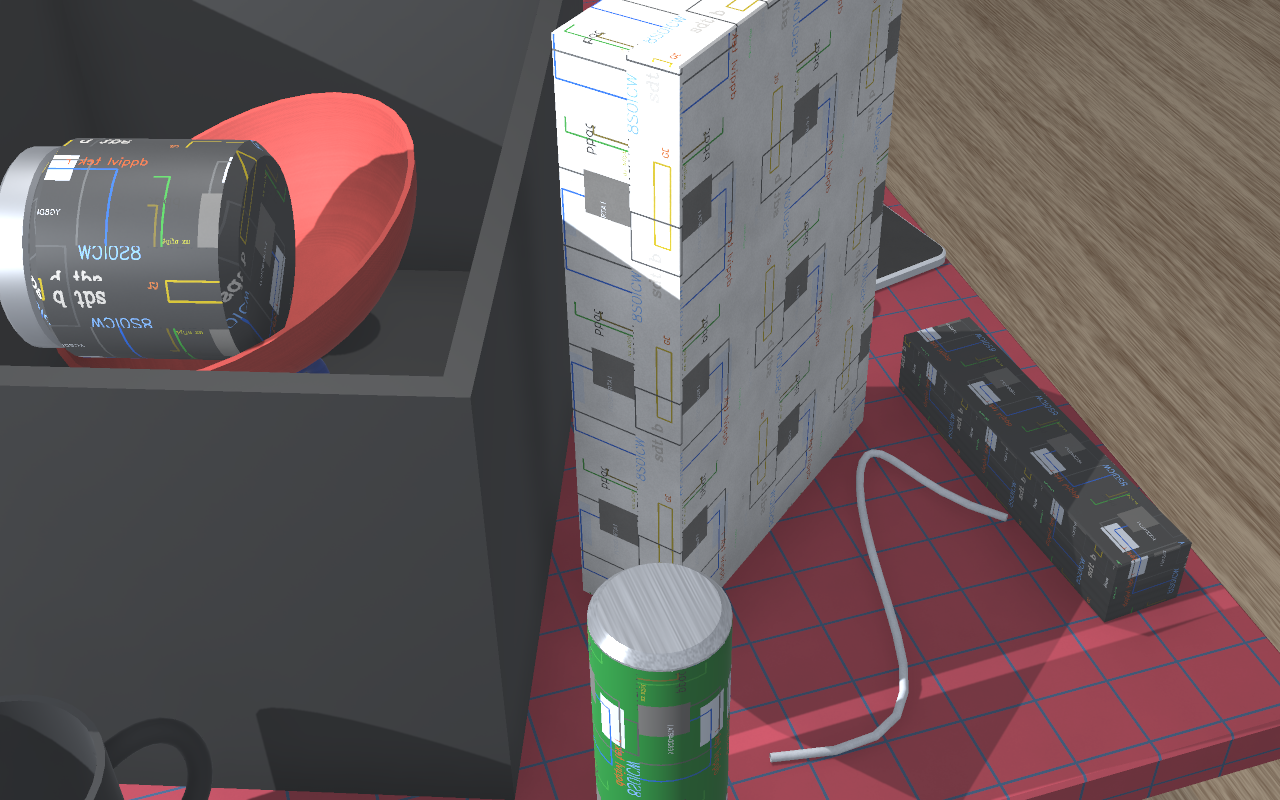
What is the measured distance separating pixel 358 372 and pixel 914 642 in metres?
0.35

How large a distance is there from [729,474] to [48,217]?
31.0cm

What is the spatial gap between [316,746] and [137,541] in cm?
12.6

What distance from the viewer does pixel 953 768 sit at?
67.5cm

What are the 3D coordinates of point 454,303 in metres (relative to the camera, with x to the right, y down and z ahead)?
(-0.112, -0.058, 0.943)

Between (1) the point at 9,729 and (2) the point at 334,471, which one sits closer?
(2) the point at 334,471

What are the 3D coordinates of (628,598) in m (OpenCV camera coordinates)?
(-0.004, 0.072, 0.572)

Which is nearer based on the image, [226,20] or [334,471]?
[334,471]

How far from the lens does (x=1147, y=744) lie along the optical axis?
683mm

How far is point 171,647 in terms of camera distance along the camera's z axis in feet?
2.02

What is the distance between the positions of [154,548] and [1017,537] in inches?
16.56

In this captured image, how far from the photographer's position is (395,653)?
0.61 metres

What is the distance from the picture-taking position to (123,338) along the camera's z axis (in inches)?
24.33

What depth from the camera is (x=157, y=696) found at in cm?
63.7

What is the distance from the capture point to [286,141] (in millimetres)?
751

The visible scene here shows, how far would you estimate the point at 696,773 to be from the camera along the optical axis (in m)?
0.59

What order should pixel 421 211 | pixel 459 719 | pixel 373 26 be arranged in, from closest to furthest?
pixel 459 719 → pixel 373 26 → pixel 421 211
